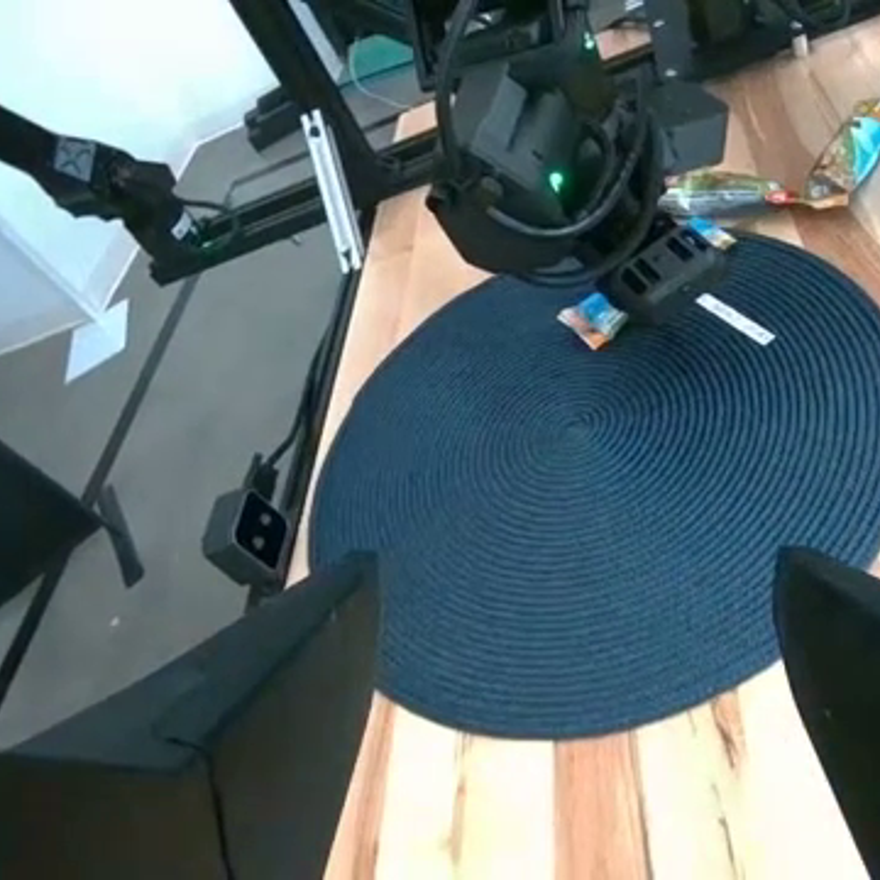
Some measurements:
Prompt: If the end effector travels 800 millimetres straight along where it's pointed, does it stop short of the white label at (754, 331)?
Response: no

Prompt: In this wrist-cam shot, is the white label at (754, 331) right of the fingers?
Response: yes

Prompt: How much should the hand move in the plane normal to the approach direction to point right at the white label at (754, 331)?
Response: right: 139 millimetres; down: 50 millimetres

